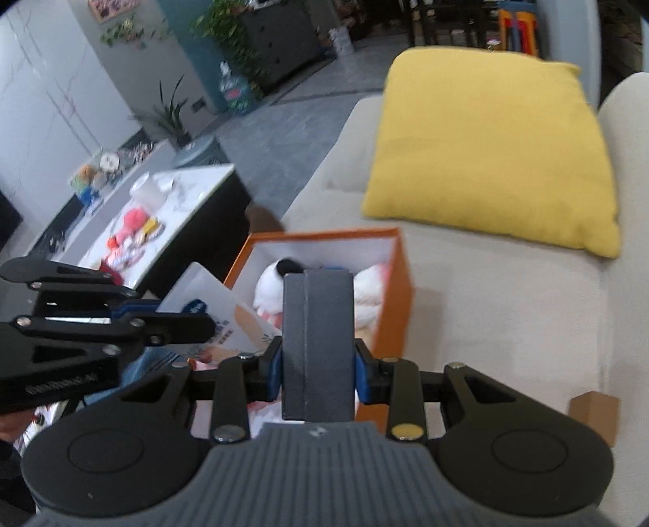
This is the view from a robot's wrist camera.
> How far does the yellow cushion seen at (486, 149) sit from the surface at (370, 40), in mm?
3840mm
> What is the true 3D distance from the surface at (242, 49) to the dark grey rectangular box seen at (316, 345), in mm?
3039mm
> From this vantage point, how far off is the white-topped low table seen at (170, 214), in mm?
850mm
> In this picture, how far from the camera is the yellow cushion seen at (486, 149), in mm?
343mm
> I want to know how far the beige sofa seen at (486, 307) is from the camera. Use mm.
356mm
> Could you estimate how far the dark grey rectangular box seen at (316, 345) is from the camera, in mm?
115mm
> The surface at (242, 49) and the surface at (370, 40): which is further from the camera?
The surface at (370, 40)
